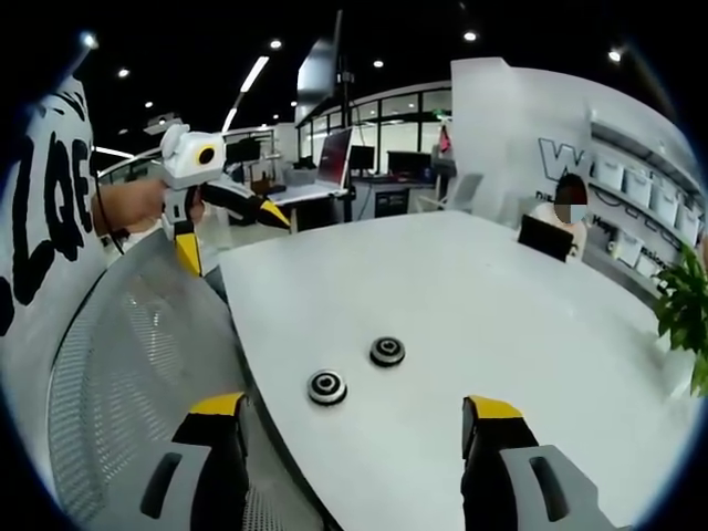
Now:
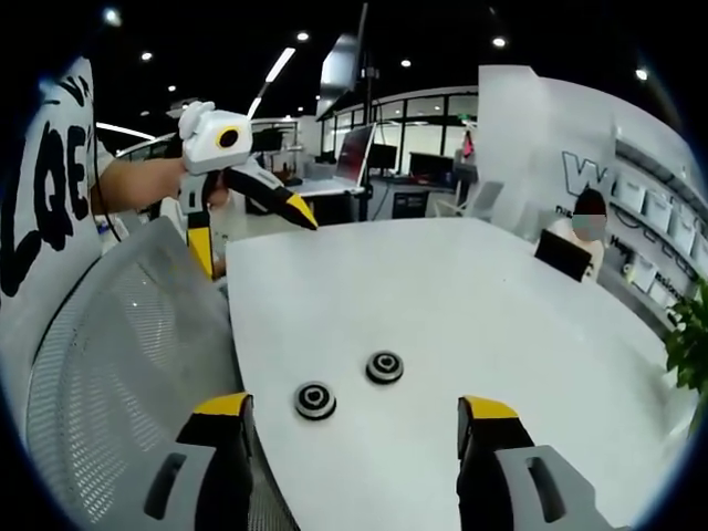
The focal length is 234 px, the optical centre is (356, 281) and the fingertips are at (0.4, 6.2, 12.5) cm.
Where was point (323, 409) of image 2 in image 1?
[335, 394]
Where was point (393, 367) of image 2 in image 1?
[395, 351]
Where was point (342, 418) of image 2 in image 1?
[353, 403]
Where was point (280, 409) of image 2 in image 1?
[295, 397]
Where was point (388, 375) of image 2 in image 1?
[391, 358]
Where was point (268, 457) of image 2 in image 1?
[288, 445]
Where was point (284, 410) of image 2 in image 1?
[299, 398]
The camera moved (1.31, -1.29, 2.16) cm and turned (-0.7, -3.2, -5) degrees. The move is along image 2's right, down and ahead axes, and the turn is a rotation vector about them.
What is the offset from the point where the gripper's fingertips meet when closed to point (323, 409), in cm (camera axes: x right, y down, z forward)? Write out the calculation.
In image 1: (335, 394)
Lens distortion: too large to triangulate
Depth ≈ 20.4 cm
Right of the camera ≈ -3.2 cm
Down from the camera ≈ 12.6 cm
From the fingertips = (right, down, depth) - fingertips = (-3.2, 12.6, 20.4) - (0.4, 6.2, 12.5) = (-3.6, 6.4, 7.9) cm
Between the fingers? no
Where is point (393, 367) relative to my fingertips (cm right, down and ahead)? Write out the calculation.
In image 1: (395, 351)
Lens distortion: too large to triangulate
Depth ≈ 25.4 cm
Right of the camera ≈ 4.2 cm
Down from the camera ≈ 10.0 cm
From the fingertips = (right, down, depth) - fingertips = (4.2, 10.0, 25.4) - (0.4, 6.2, 12.5) = (3.8, 3.8, 12.9) cm
Between the fingers? no
